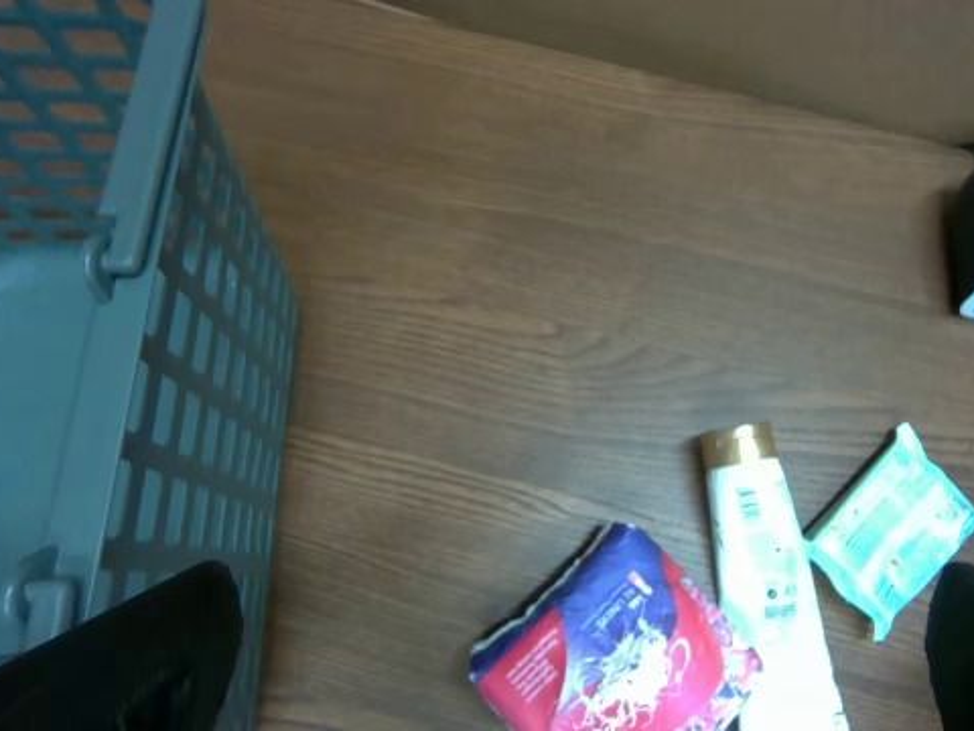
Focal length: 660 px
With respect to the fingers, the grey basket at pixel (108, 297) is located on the left.
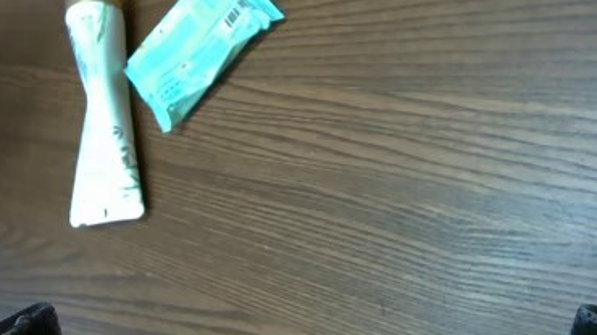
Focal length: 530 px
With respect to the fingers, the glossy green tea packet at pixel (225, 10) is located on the left.
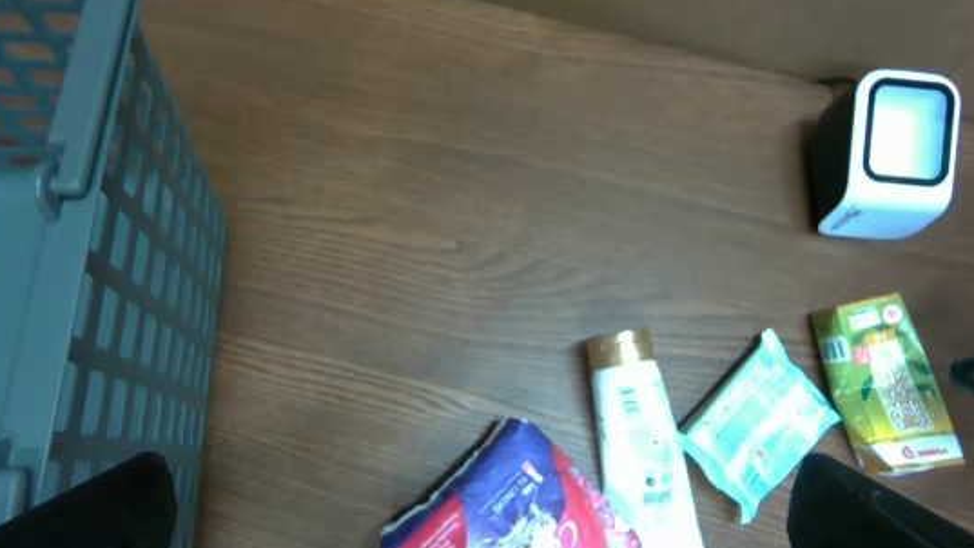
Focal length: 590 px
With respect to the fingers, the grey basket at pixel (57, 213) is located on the left.
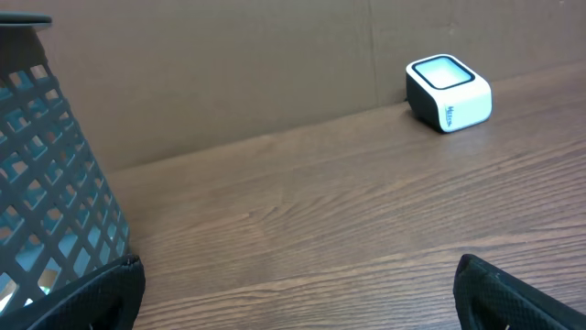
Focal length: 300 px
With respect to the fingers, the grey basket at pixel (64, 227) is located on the left.
